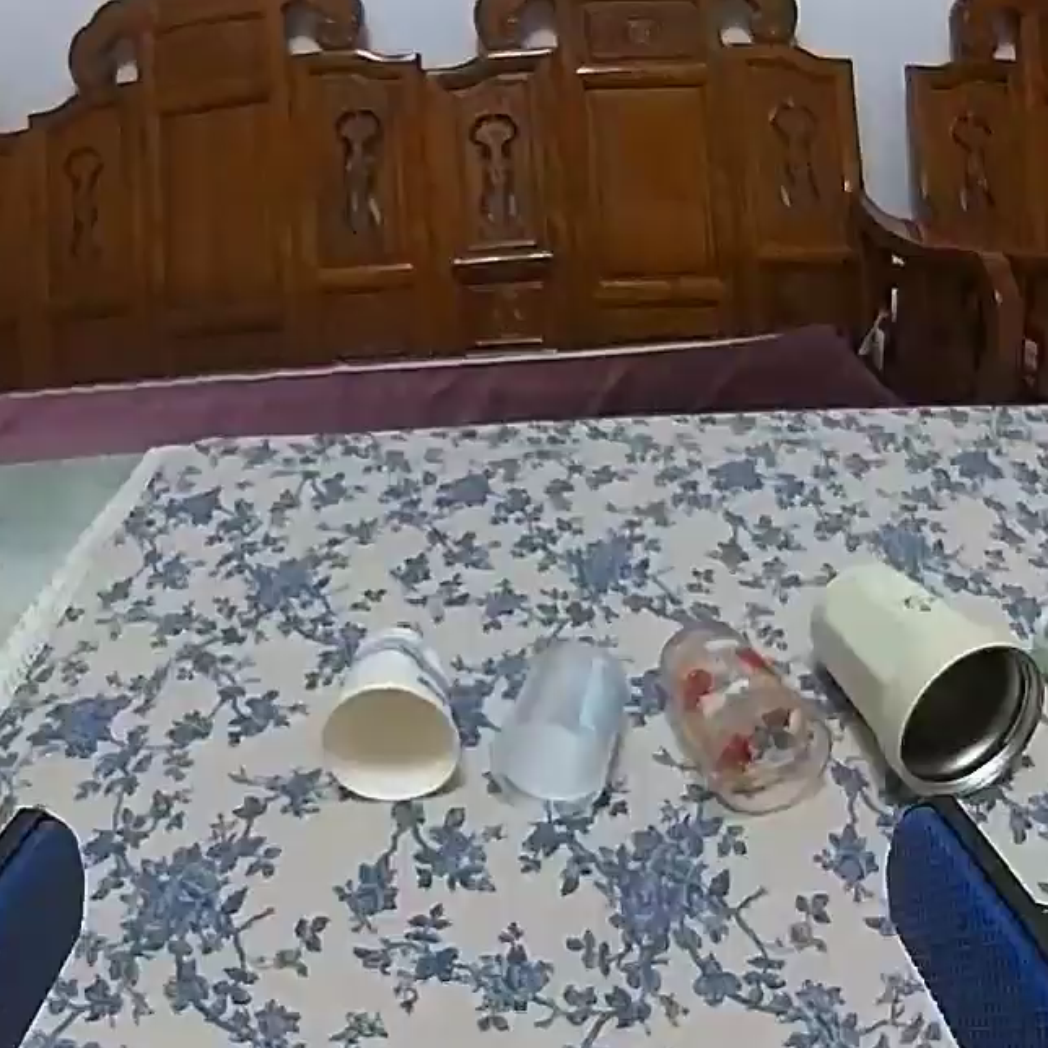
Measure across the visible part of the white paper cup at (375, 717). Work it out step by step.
Physical size ≈ 6.7 cm
Opposite edges: (322, 726), (450, 705)
Size in the image = sqrt((450 - 322)^2 + (726 - 705)^2) = 130 px
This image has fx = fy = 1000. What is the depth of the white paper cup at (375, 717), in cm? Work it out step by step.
Distance = focal length * physical size / size in the image = 1000 * 6.7 / 130 = 51.5 cm
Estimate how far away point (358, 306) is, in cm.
159.7
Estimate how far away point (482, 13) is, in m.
1.473
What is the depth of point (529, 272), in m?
1.570
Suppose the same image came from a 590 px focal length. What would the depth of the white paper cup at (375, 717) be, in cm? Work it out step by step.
Distance = focal length * physical size / size in the image = 590 * 6.7 / 130 = 30.4 cm
